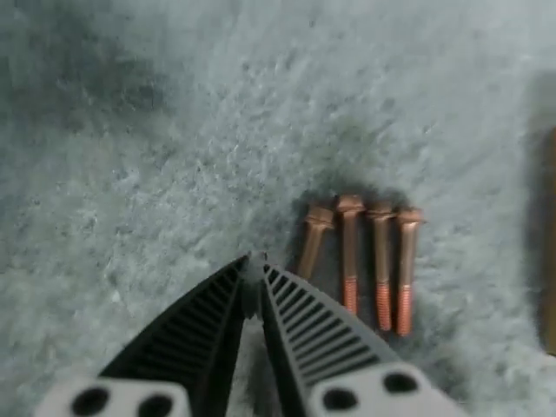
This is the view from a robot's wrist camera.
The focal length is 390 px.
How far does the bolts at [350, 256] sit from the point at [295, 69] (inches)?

4.5 inches

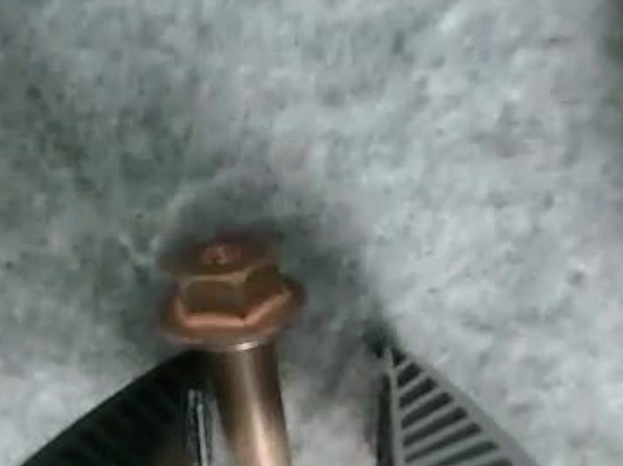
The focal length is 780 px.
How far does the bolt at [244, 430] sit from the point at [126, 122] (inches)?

1.8 inches

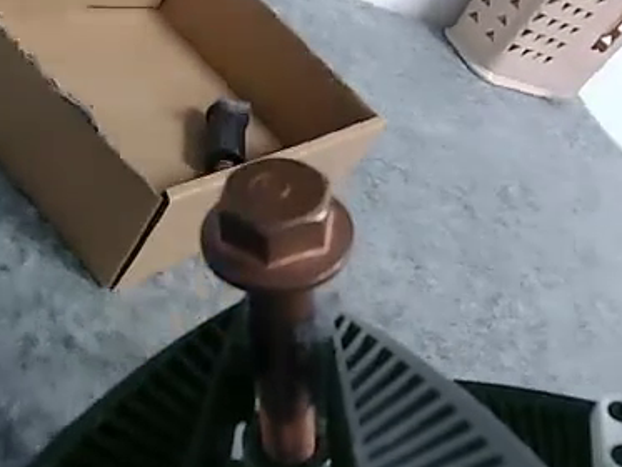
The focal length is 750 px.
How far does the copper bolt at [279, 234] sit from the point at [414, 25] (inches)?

21.8 inches

